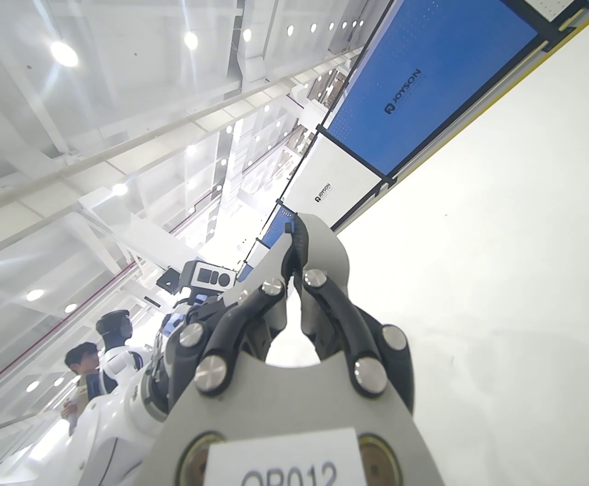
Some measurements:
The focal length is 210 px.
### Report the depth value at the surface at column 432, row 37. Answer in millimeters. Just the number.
1397

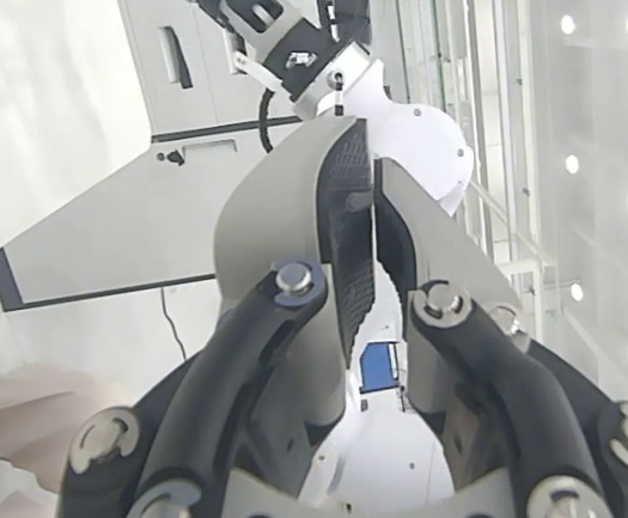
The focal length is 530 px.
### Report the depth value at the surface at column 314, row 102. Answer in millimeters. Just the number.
361

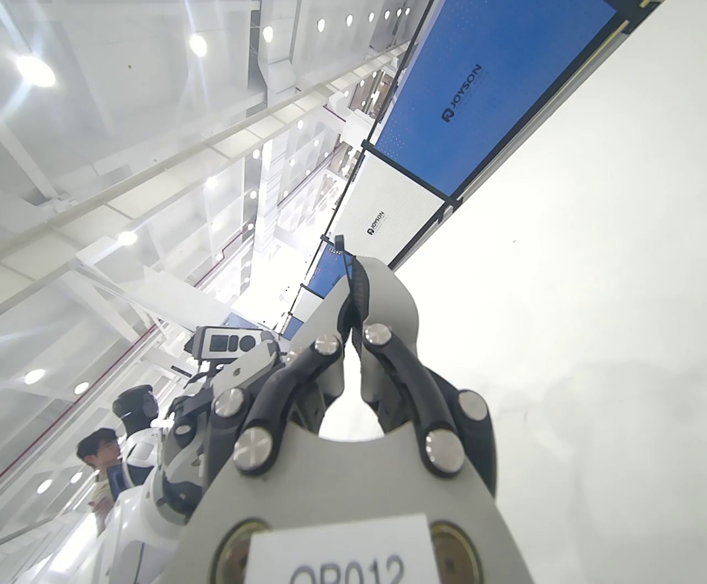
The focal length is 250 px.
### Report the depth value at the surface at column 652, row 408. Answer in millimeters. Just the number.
109

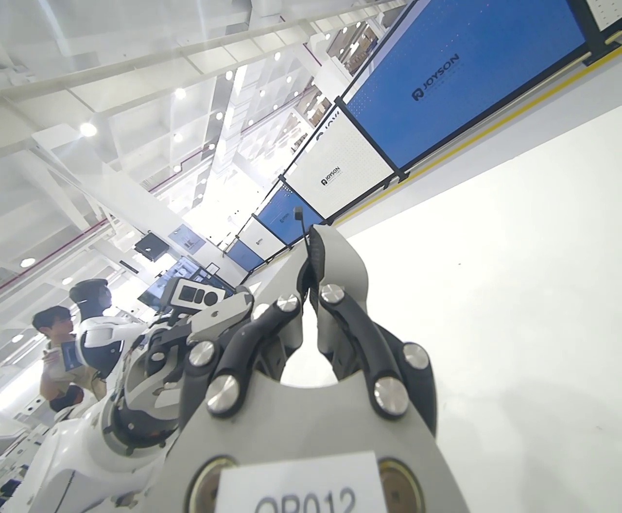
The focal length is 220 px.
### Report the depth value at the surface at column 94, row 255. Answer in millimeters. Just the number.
4136

